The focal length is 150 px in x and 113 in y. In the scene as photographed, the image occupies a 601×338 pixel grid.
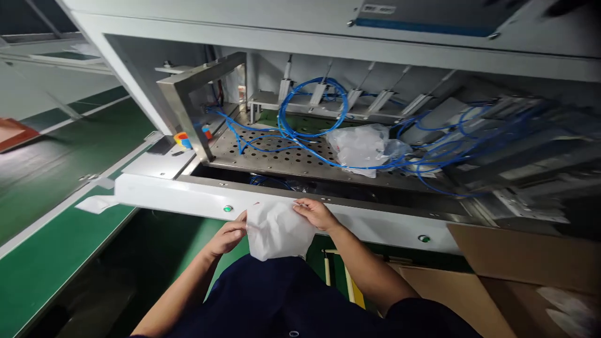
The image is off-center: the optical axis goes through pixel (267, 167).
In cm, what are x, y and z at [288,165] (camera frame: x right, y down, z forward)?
(9.1, -1.4, 63.5)

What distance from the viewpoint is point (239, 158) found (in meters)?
0.65

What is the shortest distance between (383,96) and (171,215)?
1693 mm

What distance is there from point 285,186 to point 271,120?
0.55 metres

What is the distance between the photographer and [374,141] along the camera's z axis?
65.5 cm

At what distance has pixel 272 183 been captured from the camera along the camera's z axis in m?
0.98

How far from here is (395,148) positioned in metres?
0.62

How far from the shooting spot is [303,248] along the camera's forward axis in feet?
1.21

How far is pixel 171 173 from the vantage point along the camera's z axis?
0.60 metres

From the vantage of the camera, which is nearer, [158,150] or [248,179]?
[158,150]

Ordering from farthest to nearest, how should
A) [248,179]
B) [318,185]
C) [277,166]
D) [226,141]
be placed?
[248,179]
[318,185]
[226,141]
[277,166]

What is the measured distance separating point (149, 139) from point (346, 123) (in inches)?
50.72

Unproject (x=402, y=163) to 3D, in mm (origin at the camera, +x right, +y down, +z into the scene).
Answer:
(544, -25, 590)

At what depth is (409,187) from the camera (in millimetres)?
600

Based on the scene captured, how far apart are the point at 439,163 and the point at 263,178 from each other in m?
0.83

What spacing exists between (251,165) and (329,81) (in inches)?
22.46

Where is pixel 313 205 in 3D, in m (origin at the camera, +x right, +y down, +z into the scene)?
(0.123, 0.132, 0.392)

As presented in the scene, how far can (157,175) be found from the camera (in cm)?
59.6

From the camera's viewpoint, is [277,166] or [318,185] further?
[318,185]

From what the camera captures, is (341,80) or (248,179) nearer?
(341,80)

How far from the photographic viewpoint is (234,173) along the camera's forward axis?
100.2 cm

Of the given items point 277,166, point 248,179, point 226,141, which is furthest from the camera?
point 248,179

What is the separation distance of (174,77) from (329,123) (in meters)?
0.81
